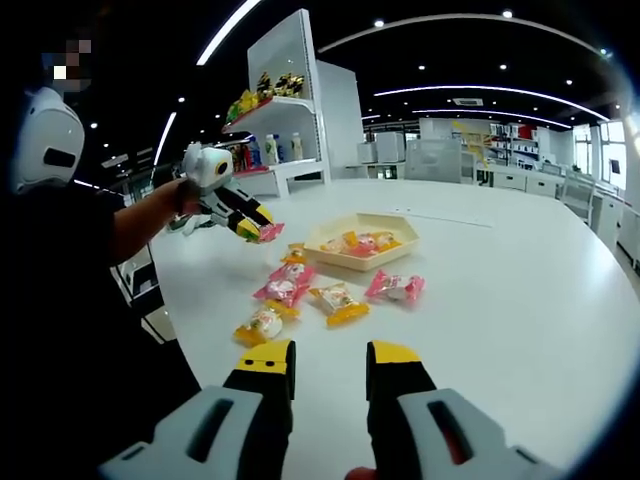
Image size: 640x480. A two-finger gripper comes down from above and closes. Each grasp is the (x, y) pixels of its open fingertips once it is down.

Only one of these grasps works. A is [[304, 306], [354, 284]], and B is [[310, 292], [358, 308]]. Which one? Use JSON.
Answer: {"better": "A", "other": "finger_hits_object"}

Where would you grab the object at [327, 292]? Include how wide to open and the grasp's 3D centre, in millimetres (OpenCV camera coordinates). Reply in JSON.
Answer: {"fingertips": [[315, 311], [358, 295]], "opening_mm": 58, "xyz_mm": [10, 78, 252]}

